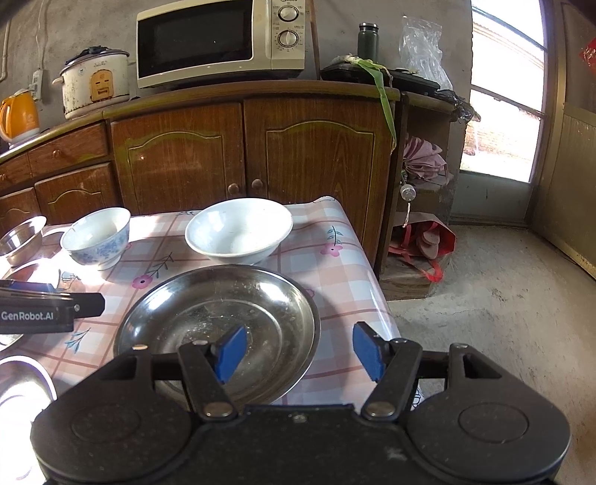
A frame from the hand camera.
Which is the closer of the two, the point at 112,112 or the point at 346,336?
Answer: point at 346,336
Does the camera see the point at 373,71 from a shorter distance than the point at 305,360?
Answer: No.
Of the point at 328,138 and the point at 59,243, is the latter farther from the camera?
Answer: No.
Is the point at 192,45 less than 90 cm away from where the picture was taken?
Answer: Yes.
